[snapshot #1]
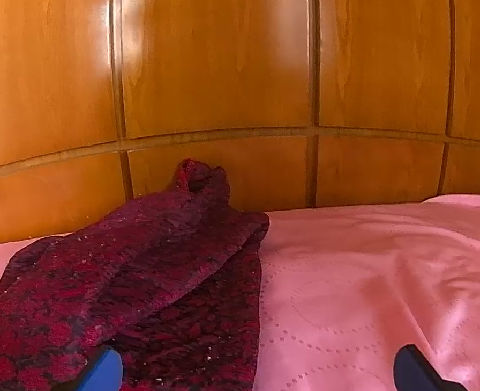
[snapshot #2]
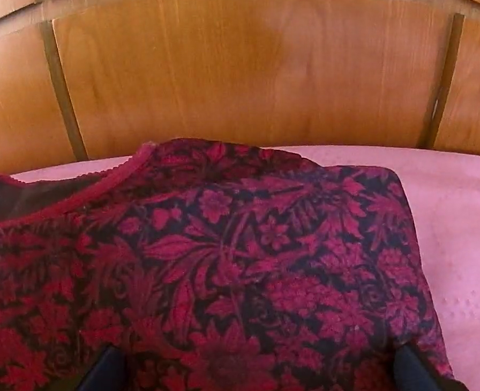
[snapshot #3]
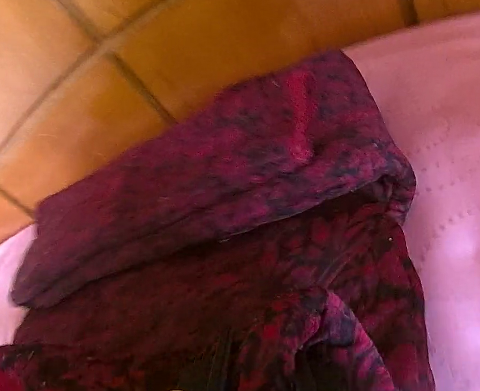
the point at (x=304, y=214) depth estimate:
197 millimetres
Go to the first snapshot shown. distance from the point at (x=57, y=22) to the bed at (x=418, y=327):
790 millimetres
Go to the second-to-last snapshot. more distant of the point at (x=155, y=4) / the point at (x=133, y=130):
the point at (x=133, y=130)
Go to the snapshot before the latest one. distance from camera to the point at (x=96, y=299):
117 millimetres
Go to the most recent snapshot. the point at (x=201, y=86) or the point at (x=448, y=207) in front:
the point at (x=448, y=207)
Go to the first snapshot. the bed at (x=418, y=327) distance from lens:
293 millimetres
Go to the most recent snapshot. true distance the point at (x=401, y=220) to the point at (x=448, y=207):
31 millimetres
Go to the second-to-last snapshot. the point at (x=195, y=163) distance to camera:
194 millimetres
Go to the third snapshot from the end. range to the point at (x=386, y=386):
234 millimetres
